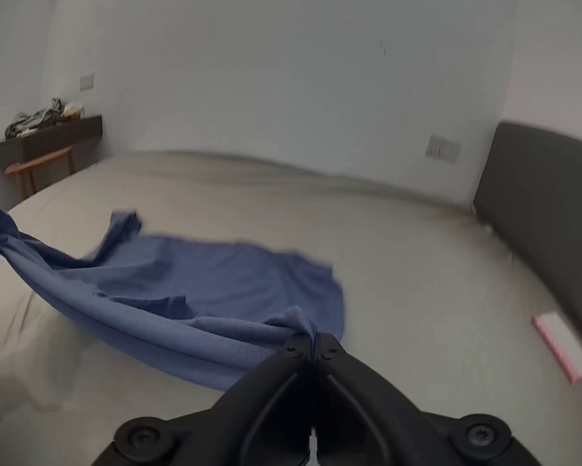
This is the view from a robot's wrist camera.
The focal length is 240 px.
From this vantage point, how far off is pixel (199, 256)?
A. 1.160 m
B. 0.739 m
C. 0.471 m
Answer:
C
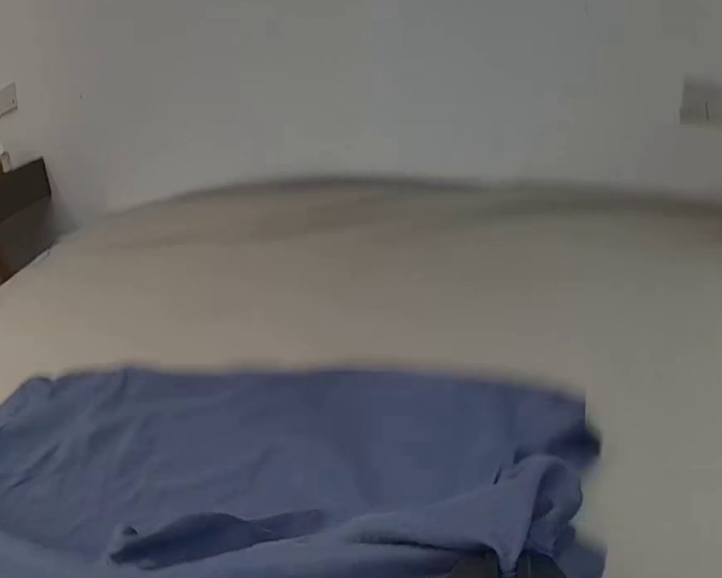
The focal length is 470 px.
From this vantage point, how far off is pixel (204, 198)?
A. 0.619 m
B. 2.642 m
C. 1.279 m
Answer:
C
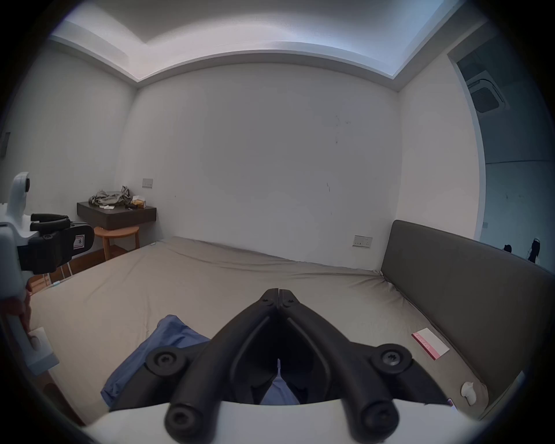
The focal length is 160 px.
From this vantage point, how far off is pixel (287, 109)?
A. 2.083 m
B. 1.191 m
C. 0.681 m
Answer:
B
